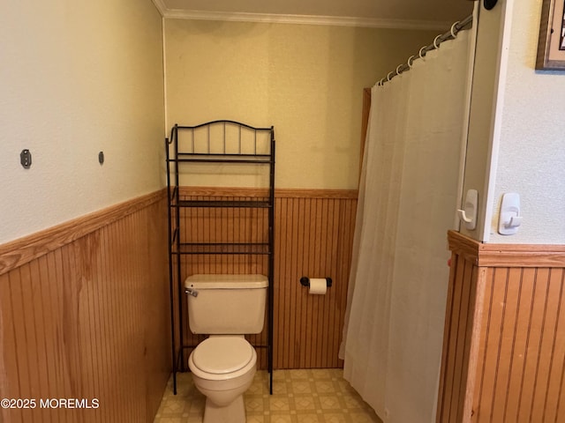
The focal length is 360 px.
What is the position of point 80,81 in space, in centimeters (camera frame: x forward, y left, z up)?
(111, 62, 40)

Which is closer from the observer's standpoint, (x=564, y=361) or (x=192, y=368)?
(x=564, y=361)

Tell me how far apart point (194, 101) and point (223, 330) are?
1.41 m

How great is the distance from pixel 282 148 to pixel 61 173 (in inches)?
55.9

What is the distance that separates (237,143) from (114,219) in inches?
41.3

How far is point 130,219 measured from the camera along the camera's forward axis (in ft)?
5.08

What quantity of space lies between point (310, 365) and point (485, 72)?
207 centimetres

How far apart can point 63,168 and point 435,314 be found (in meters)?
1.33

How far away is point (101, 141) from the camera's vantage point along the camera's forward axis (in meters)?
1.26

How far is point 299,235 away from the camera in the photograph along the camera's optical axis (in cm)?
233

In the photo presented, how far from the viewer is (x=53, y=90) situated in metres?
0.95

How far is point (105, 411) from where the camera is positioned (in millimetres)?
1285

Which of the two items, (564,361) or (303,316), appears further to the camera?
(303,316)

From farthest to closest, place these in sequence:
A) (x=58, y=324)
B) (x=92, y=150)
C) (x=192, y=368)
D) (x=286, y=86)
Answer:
(x=286, y=86) > (x=192, y=368) > (x=92, y=150) > (x=58, y=324)

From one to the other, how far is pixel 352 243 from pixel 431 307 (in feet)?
3.29

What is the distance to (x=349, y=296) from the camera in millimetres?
2248

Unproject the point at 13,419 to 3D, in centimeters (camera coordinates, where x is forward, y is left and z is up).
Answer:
(79, 60, -46)

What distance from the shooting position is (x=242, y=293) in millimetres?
2172

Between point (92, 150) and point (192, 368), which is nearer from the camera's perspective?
point (92, 150)

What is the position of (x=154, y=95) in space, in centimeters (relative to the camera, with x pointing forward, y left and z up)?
(193, 69, 63)

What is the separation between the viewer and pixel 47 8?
914 mm

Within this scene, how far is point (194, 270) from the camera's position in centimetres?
230

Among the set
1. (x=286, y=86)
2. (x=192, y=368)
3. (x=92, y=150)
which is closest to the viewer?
(x=92, y=150)
